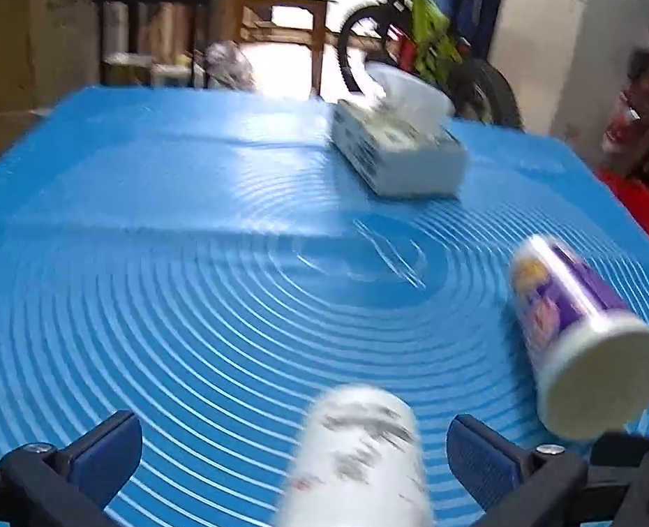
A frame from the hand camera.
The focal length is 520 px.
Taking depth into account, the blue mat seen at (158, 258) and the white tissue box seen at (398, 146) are 9 inches apart.
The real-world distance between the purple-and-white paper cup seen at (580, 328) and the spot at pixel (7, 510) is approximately 10 inches.
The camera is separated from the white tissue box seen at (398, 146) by 17 inches.
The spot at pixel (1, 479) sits 3 inches from the camera.
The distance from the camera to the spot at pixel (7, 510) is 3 inches.
